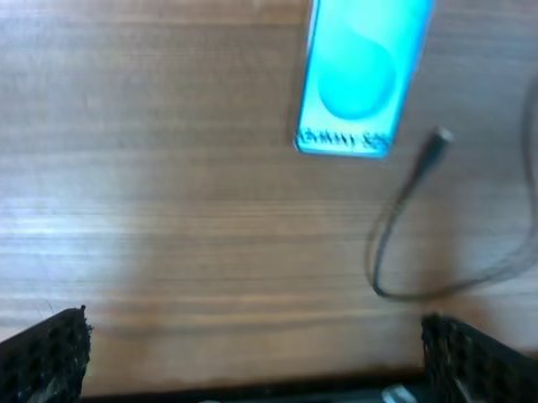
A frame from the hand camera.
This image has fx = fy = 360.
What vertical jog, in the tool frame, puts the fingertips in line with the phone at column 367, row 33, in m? Up: 0.069 meters.
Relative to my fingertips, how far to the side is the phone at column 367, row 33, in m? Right: 0.060 meters.
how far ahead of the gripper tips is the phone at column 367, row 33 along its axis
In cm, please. 16.0 centimeters.
